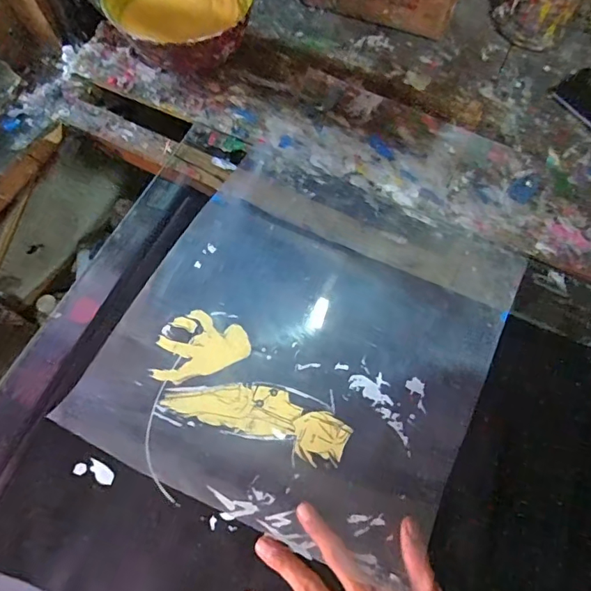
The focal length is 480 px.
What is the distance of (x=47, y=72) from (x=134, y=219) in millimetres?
390

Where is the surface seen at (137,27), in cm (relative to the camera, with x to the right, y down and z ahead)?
(-19.2, -32.9, 58.1)

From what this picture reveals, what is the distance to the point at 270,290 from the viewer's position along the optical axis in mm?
495

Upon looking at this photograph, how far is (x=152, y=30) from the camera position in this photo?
23.06 inches

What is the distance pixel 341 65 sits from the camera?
57.8 cm

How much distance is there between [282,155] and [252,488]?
34.6 cm

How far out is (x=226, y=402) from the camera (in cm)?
45.1

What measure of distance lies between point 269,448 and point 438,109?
425 millimetres

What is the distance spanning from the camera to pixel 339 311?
485 mm

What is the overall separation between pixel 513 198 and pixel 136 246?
0.42m

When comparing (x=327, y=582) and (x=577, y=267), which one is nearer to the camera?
(x=327, y=582)

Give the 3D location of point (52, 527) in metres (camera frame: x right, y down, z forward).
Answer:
(-0.195, 0.186, 0.425)

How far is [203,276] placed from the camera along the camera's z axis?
1.620 ft

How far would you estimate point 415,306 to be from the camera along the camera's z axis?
0.48 meters

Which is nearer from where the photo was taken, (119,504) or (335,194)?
(119,504)

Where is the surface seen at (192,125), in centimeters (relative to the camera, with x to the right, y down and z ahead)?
(-12.1, -20.2, 56.4)

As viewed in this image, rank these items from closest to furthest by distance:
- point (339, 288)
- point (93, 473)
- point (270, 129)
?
1. point (93, 473)
2. point (339, 288)
3. point (270, 129)

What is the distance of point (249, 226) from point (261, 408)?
18.6cm

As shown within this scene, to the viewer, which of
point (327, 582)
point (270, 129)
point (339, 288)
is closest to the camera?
point (327, 582)

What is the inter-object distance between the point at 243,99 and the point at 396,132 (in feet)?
0.63

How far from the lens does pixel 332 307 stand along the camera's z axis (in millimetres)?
486

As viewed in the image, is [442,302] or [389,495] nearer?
[389,495]

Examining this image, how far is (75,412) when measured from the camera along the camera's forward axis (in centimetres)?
43.5
